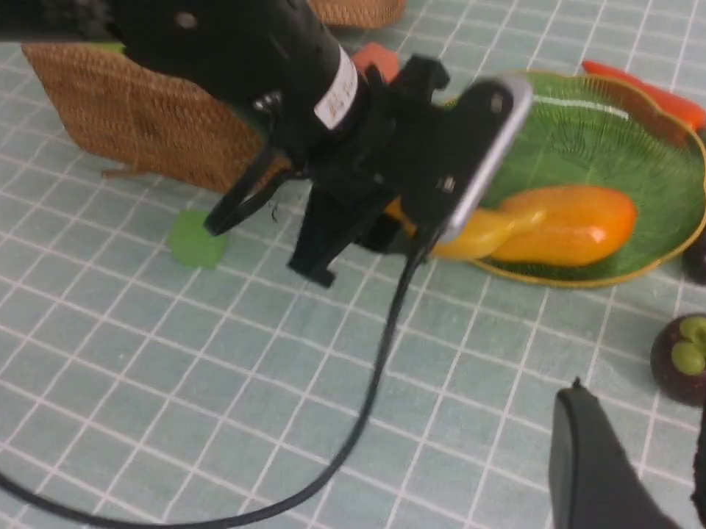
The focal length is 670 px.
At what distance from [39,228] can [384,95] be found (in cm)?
44.2

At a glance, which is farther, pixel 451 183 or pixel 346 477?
pixel 346 477

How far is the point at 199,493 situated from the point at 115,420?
0.307 feet

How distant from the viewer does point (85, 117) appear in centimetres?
63.8

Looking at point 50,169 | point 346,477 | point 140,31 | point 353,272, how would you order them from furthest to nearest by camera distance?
point 50,169
point 353,272
point 346,477
point 140,31

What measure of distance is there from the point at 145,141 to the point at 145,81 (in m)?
0.080

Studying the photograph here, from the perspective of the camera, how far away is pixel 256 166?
1.137ft

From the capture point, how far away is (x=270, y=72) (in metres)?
0.284

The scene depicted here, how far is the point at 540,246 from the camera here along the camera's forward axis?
1.675ft

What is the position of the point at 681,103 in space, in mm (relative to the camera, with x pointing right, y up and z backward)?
(301, 148, -604)

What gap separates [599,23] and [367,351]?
0.481 meters

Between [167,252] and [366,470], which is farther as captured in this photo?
[167,252]

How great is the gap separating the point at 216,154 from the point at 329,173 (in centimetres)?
27.4

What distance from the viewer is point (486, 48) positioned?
29.07 inches

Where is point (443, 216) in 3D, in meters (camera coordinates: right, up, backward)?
(0.042, 0.023, -0.310)

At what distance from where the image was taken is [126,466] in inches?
19.34

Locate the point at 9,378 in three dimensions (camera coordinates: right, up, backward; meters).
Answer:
(-0.274, -0.091, -0.550)

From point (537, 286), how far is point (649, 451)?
15.3 cm

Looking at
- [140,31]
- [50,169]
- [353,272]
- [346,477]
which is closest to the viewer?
[140,31]

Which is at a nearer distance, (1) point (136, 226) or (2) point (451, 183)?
(2) point (451, 183)

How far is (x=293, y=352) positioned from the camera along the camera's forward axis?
53.1cm

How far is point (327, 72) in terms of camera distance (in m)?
0.303

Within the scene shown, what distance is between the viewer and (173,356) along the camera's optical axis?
54.3 cm
